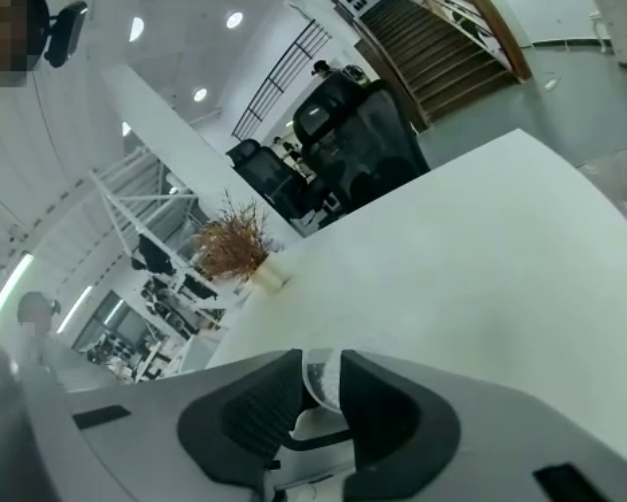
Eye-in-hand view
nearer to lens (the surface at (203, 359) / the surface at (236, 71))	The surface at (203, 359).
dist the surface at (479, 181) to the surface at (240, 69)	24.9 ft.
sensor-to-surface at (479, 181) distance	0.8 ft.
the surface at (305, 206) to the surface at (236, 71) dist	21.8 ft.
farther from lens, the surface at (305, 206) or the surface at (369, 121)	The surface at (305, 206).
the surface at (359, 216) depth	1.5 ft.
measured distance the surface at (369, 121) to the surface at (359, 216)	1.5 ft.
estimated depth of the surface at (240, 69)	15.9 ft.
